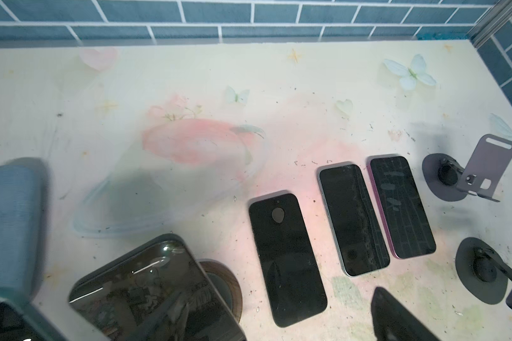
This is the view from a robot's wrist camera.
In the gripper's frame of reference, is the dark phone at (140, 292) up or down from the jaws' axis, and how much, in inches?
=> 1.8 down
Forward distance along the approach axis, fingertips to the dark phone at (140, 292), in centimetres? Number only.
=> 3.6
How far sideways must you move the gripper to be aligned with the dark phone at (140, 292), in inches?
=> 3.7 left
